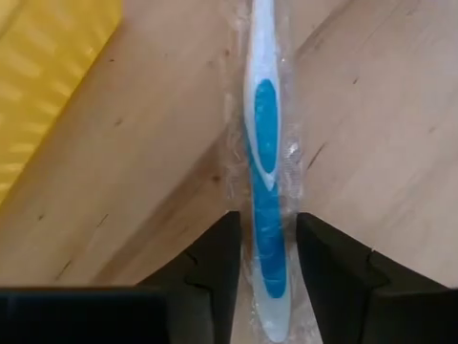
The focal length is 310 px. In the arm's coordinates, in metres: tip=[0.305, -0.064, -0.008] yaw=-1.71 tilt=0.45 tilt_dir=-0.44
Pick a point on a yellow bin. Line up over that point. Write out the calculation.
Yellow bin: pixel (17, 47)
Going straight down, the gripper lands at: (270, 228)
Gap right in the image ≈ -0.063 m
Gap up in the image ≈ 0.044 m
Image right, in the arm's axes = (cos(yaw), sin(yaw)) = (cos(-1.71), sin(-1.71)) = (-0.139, -0.990)
Image up, in the arm's axes = (-sin(yaw), cos(yaw)) = (0.990, -0.139)
Move = gap right · image right + gap up · image up = -0.063 · (-0.139, -0.990) + 0.044 · (0.990, -0.139) = (0.052, 0.056) m
New position = tip + move = (0.305, -0.064) + (0.052, 0.056) = (0.357, -0.008) m
Distance to move = √(0.052² + 0.056²) = 0.076 m
Lined up before the move (within 0.02 m)? 0.076 ≥ 0.02, so no
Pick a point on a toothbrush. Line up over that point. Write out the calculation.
Toothbrush: pixel (261, 86)
Going straight down, the gripper lands at: (270, 228)
Gap right in the image ≈ -0.004 m
Gap up in the image ≈ 0.048 m
Image right, in the arm's axes = (cos(yaw), sin(yaw)) = (cos(-1.71), sin(-1.71)) = (-0.139, -0.990)
Image up, in the arm's axes = (-sin(yaw), cos(yaw)) = (0.990, -0.139)
Move = gap right · image right + gap up · image up = -0.004 · (-0.139, -0.990) + 0.048 · (0.990, -0.139) = (0.048, -0.003) m
New position = tip + move = (0.305, -0.064) + (0.048, -0.003) = (0.353, -0.067) m
Distance to move = √(0.048² + (-0.003)²) = 0.048 m
Lined up before the move (within 0.02 m)? 0.048 ≥ 0.02, so no
